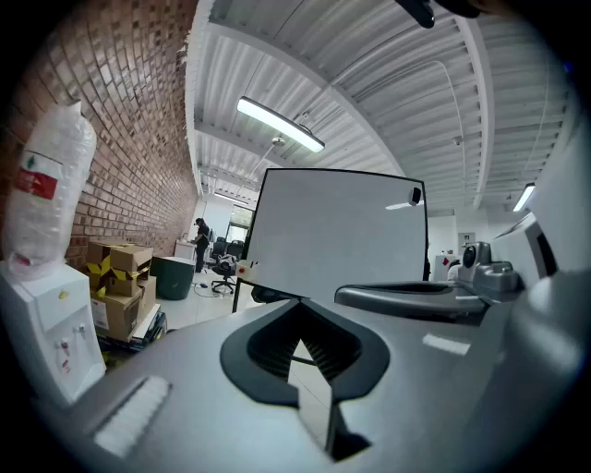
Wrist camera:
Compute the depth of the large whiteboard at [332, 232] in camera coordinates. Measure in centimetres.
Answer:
86.8cm
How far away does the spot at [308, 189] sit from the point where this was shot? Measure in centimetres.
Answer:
96.1cm
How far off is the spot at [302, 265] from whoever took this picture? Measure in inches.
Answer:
34.2in
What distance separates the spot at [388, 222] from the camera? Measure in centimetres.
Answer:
79.7cm
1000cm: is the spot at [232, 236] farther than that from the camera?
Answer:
No
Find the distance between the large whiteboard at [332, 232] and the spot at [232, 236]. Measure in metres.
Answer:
4.354m
